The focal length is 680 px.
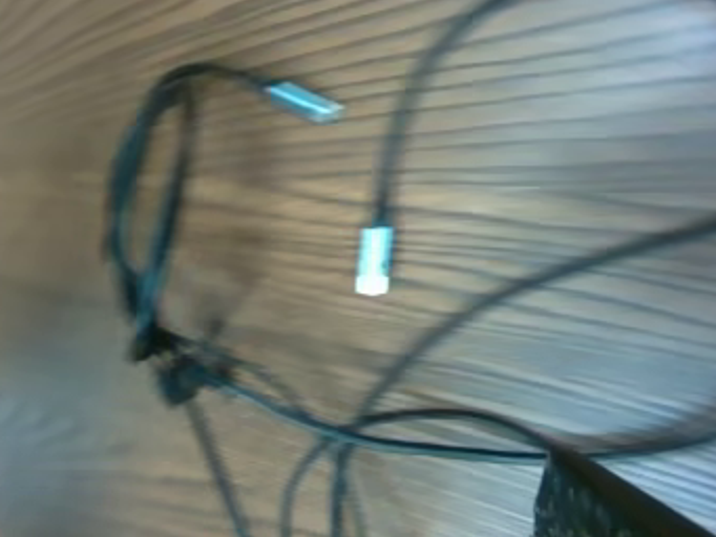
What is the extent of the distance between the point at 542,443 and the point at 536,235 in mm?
81

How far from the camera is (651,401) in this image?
25.4 cm

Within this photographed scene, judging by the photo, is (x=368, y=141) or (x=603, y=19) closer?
(x=603, y=19)

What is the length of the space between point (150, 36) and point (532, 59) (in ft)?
0.619

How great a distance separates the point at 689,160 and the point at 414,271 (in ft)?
0.346

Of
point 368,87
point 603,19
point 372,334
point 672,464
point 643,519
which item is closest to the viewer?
point 643,519

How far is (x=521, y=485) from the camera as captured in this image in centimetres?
28.5

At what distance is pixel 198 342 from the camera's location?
0.356m

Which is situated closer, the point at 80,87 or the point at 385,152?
the point at 385,152

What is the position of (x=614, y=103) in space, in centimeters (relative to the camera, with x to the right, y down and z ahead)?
(8.4, -5.5, 23.7)

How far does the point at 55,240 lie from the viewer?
1.302 feet

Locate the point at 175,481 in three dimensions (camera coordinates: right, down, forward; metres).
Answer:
(-0.106, 0.123, 0.389)

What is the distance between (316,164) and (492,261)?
0.086m

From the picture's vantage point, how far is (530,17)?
242 mm

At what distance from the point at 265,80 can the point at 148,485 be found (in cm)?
25.4

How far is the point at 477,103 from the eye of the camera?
0.258 m

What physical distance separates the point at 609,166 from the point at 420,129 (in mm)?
70

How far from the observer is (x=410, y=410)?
0.302 m

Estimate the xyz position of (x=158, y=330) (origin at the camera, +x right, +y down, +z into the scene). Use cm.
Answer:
(-10.9, 3.4, 36.3)

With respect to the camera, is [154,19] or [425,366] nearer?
[425,366]

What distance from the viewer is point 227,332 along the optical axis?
1.130 feet

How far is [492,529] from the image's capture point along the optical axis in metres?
0.296

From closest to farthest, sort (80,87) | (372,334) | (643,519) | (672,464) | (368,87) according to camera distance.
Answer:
(643,519)
(672,464)
(368,87)
(372,334)
(80,87)
